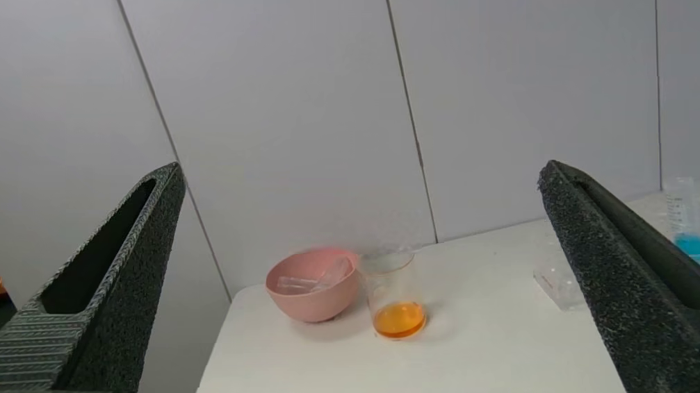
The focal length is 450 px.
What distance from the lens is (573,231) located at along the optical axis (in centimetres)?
10.8

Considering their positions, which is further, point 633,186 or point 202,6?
point 633,186

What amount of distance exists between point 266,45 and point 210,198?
0.917 feet

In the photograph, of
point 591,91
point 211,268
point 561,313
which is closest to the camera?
point 561,313

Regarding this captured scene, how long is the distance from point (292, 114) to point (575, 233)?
2.151 ft

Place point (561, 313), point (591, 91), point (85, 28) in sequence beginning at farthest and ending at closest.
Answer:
1. point (591, 91)
2. point (85, 28)
3. point (561, 313)

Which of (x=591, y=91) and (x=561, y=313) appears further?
(x=591, y=91)

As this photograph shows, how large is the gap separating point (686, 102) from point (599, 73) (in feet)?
0.52

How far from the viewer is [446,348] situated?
560 millimetres

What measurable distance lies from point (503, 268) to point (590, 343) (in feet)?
0.60

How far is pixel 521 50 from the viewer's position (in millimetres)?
711

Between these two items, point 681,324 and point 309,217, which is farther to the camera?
point 309,217

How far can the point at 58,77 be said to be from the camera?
682 mm

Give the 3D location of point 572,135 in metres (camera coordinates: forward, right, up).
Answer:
(0.764, 0.371, 0.102)

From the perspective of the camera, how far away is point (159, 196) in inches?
3.98

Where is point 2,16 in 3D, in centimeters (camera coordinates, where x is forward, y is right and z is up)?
(64.5, -52.8, 27.4)

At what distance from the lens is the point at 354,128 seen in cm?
74.4

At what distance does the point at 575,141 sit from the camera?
0.77 metres

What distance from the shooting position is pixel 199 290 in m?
0.84

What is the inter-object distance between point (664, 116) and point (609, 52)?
0.15 meters

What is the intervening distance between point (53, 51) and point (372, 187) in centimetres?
55.5

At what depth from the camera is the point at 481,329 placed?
0.58 m

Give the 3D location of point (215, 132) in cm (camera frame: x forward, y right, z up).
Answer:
(73.3, -22.3, 10.6)
